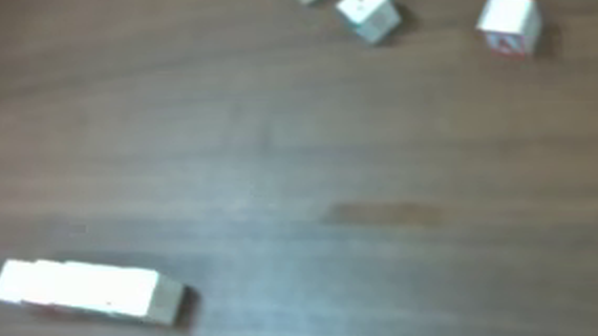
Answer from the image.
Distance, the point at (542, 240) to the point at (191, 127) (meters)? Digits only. 0.305
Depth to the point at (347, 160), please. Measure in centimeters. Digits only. 48.6
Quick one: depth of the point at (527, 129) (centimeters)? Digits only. 42.6
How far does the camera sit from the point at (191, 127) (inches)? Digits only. 22.7
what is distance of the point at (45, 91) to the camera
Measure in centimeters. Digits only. 69.6
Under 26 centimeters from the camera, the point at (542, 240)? Nope.
